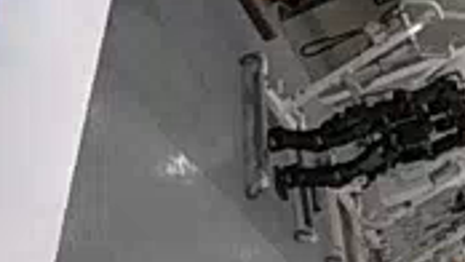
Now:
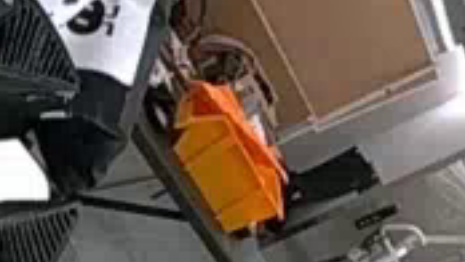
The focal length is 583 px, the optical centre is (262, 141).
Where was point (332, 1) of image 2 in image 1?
out of view
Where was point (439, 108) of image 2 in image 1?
out of view
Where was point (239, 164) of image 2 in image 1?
out of view
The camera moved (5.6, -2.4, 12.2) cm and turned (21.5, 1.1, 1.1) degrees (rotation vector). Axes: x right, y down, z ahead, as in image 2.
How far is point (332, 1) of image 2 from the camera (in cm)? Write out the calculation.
Same point in image 1: out of view, so can't triangulate
Estimated depth ~ 345.6 cm
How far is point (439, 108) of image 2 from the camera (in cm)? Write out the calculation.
Same point in image 1: out of view, so can't triangulate
Estimated depth ~ 476.7 cm
